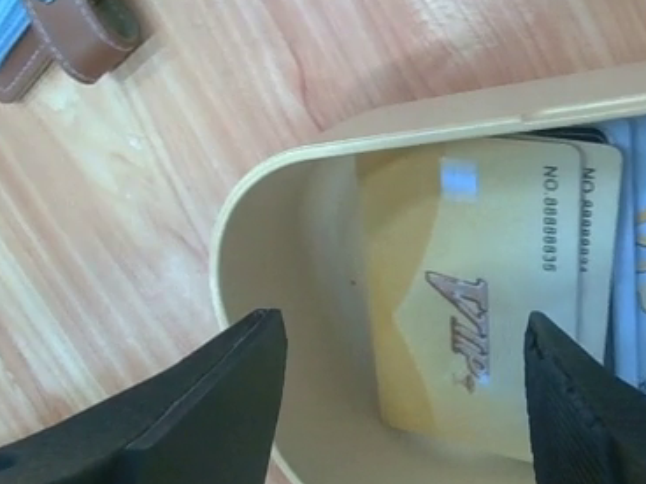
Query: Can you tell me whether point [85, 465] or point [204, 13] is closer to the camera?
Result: point [85, 465]
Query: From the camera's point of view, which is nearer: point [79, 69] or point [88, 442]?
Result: point [88, 442]
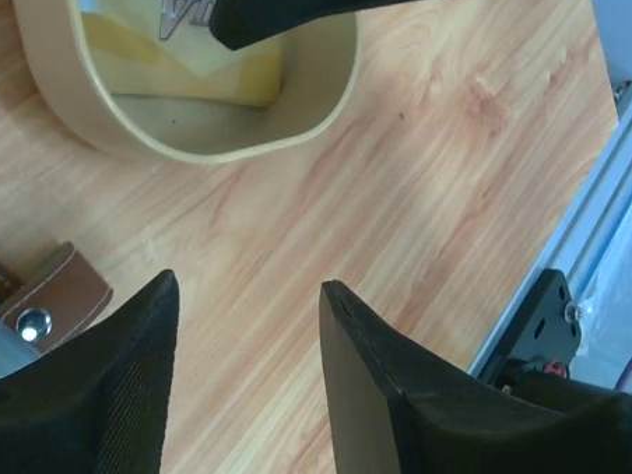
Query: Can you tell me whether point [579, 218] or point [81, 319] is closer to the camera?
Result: point [81, 319]
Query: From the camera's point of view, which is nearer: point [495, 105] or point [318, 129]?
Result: point [318, 129]
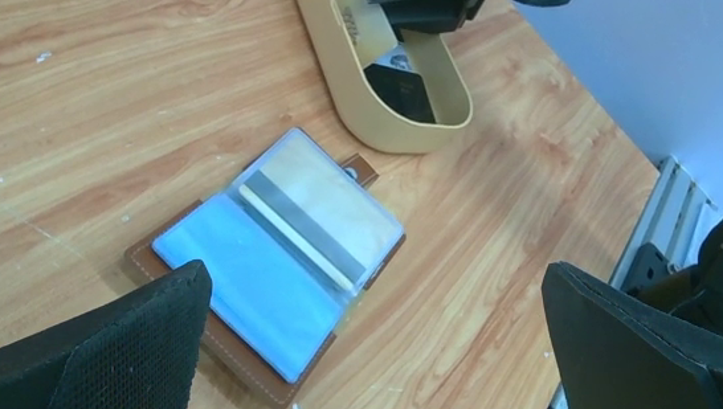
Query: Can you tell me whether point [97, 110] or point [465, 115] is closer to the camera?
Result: point [97, 110]
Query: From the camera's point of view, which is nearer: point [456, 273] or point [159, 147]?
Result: point [159, 147]
